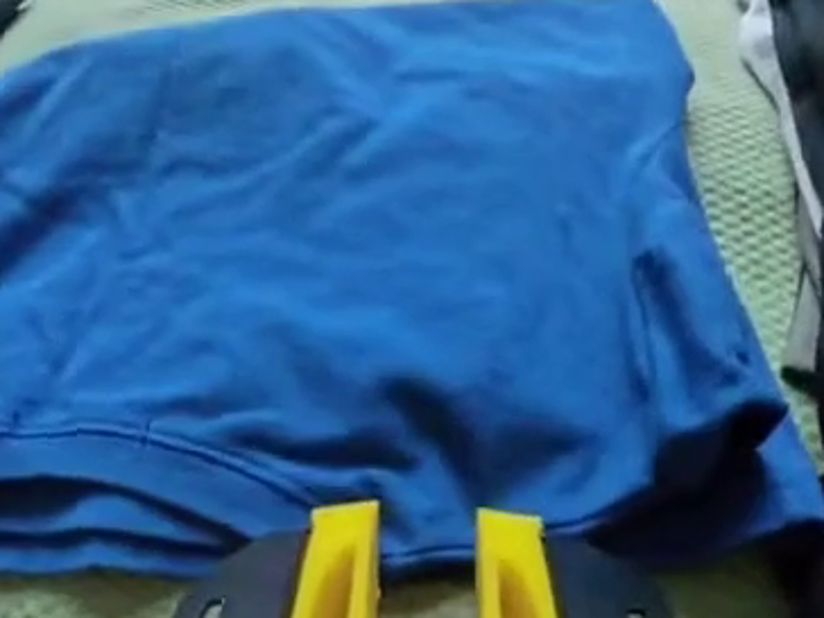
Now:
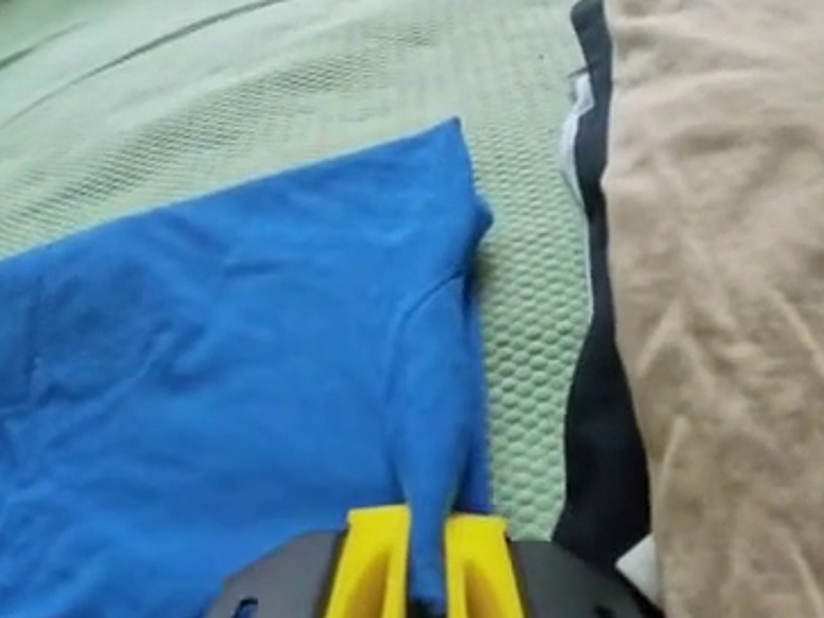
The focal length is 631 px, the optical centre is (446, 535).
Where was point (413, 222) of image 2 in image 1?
[618, 63]
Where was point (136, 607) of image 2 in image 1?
[325, 384]
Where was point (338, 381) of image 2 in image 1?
[554, 185]
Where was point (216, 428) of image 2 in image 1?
[407, 211]
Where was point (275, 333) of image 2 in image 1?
[471, 134]
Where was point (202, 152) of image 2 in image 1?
out of view
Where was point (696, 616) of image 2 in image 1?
out of view
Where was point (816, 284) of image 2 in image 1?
out of view
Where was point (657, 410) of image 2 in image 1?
out of view
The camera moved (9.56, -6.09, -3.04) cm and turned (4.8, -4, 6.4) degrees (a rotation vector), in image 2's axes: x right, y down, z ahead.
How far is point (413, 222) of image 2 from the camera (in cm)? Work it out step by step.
In image 1: (618, 63)
Lens distortion: too large to triangulate
Depth by eye ≈ 29.7 cm
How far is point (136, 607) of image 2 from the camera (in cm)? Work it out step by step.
In image 1: (325, 384)
Lens distortion: too large to triangulate
Depth by eye ≈ 24.5 cm
